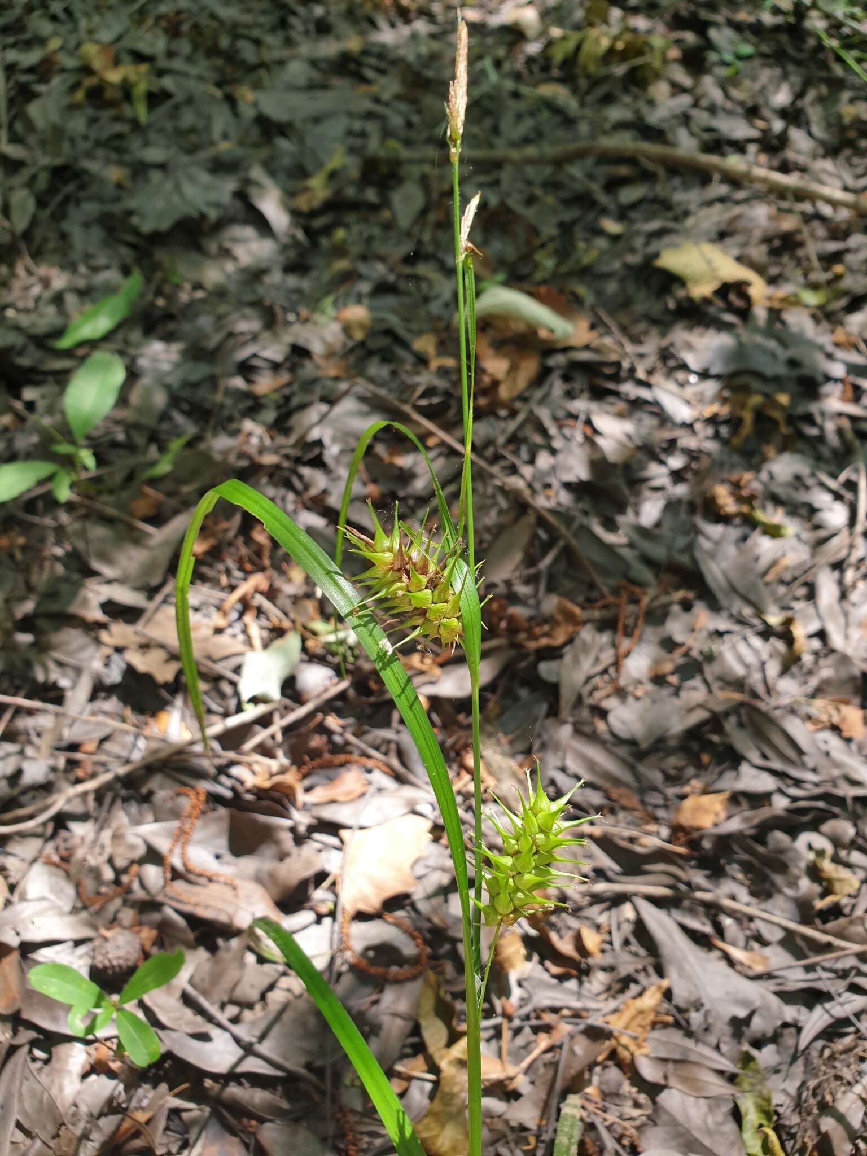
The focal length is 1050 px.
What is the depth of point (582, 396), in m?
0.406
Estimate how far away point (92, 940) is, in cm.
29.2
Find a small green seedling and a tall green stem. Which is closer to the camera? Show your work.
Small green seedling: at (110, 1005), depth ≈ 26.7 cm
Tall green stem: at (469, 554), depth ≈ 19.7 cm
Compare the depths: 19.7 < 26.7
Closer: tall green stem
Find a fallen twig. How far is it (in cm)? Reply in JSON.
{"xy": [248, 1041], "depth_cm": 27.3}
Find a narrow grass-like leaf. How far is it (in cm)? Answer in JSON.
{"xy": [378, 657], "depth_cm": 19.5}
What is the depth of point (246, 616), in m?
0.366
